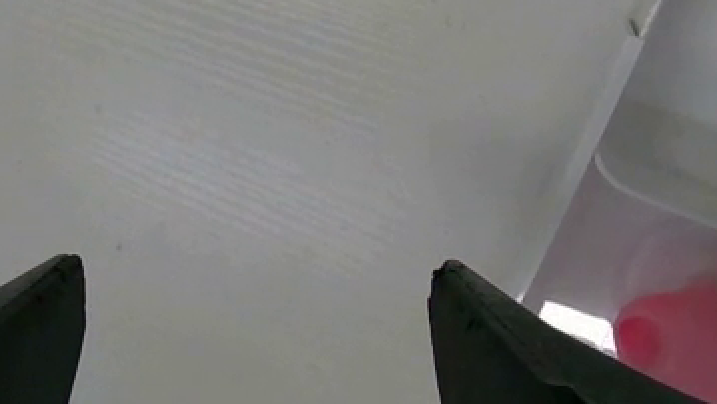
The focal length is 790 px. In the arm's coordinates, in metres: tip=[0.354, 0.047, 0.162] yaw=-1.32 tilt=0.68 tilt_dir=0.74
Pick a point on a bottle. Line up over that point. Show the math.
Bottle: pixel (692, 339)
Spot straight below the gripper: (417, 122)
Error right in the picture ~ 0.091 m
Error up in the picture ~ -0.051 m
Picture right, in the arm's axes = (cos(yaw), sin(yaw)) = (cos(-1.32), sin(-1.32)) = (0.248, -0.969)
Picture up, in the arm's axes = (-sin(yaw), cos(yaw)) = (0.969, 0.248)
Move = error right * picture right + error up * picture up = 0.091 * (0.248, -0.969) + (-0.051) * (0.969, 0.248) = (-0.027, -0.101) m
New position = tip + move = (0.354, 0.047) + (-0.027, -0.101) = (0.327, -0.054) m
Distance to move = sqrt((-0.027)**2 + (-0.101)**2) = 0.105 m
Lined up before the move (within 0.02 m)? 0.105 >= 0.02, so no
